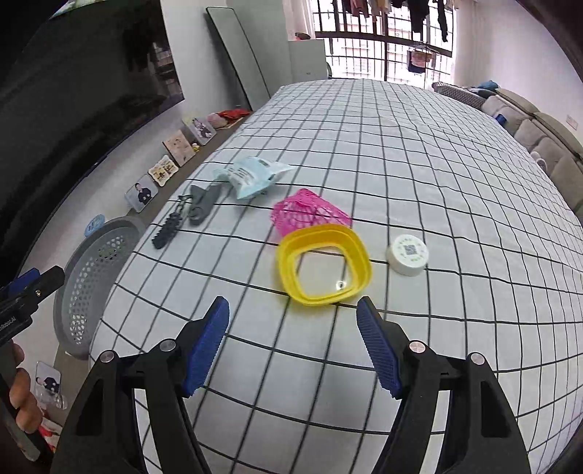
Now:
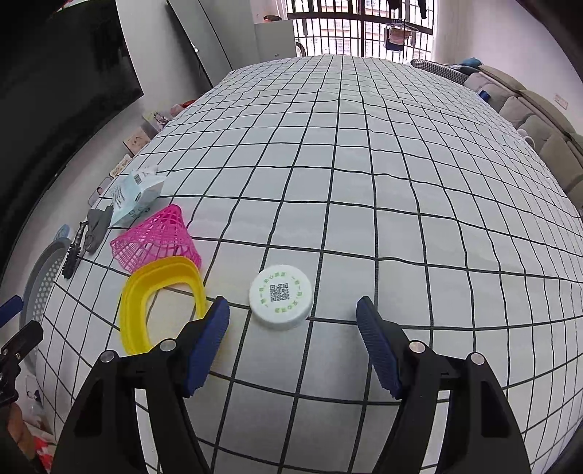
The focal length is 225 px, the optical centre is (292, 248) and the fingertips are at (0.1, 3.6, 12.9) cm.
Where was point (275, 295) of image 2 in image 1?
[408, 251]
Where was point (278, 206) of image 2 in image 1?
[386, 200]
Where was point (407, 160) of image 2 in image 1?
[457, 179]
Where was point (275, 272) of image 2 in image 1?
[405, 238]
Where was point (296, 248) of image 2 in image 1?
[407, 227]
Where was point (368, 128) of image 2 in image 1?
[427, 152]
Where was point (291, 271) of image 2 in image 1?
[413, 238]
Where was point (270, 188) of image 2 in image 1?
[375, 188]
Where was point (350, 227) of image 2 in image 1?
[434, 218]
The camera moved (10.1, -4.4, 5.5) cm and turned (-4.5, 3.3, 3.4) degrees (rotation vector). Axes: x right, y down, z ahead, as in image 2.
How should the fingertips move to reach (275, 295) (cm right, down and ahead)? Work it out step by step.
Match in image 1: (408, 251)
Lens distortion: too large to triangulate
Estimated depth: about 12.7 cm
Right of the camera = (x - centre x) * depth / focal length = (275 - 292) * 12.7 / 225 = -1.0 cm
Down from the camera = (y - centre y) * depth / focal length = (295 - 248) * 12.7 / 225 = 2.7 cm
Offset = (right, down, depth) - fingertips = (-1.0, 2.7, 12.7) - (0.1, 3.6, 12.9) = (-1.1, -0.9, -0.2) cm
Between the fingers? yes
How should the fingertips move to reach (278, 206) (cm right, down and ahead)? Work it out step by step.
Match in image 1: (386, 200)
Lens distortion: too large to triangulate
Estimated depth: about 18.1 cm
Right of the camera = (x - centre x) * depth / focal length = (278 - 292) * 18.1 / 225 = -1.1 cm
Down from the camera = (y - centre y) * depth / focal length = (206 - 248) * 18.1 / 225 = -3.4 cm
Offset = (right, down, depth) - fingertips = (-1.1, -3.4, 18.1) - (0.1, 3.6, 12.9) = (-1.2, -7.0, 5.2) cm
Between the fingers? no
